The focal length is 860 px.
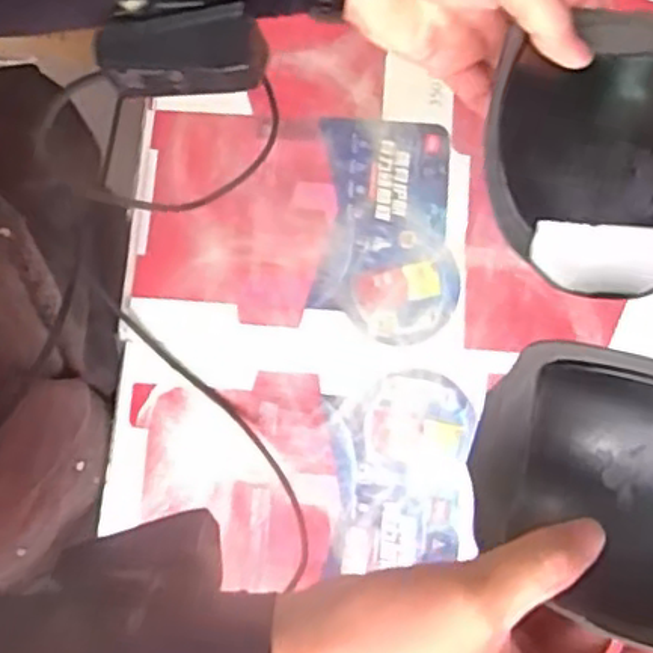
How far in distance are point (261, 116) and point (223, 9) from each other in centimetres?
35.0

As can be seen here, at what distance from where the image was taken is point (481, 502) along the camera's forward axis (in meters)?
0.392

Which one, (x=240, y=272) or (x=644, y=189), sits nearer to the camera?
(x=644, y=189)

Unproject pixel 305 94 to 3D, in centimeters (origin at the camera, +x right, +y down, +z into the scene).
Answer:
(-1.7, -19.0, 68.7)

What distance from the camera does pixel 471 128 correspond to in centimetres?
66.6

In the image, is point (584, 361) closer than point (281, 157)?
Yes

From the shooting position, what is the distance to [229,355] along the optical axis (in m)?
0.673

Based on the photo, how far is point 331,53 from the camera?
2.242 feet

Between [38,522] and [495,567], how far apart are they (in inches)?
13.45

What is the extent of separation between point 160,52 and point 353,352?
0.351 meters

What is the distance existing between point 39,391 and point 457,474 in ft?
0.996

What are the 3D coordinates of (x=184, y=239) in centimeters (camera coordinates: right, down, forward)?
(-11.2, -7.1, 68.4)

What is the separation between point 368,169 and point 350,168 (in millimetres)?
15

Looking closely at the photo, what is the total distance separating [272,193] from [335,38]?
0.138 m

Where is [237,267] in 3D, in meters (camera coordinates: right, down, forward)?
(-0.070, -0.048, 0.679)

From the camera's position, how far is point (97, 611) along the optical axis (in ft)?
1.196

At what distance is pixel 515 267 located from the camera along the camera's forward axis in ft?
2.190

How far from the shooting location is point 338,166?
2.233ft

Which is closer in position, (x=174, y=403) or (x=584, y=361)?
(x=584, y=361)

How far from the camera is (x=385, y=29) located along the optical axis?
14.85 inches

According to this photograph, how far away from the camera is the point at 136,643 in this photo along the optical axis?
0.355m
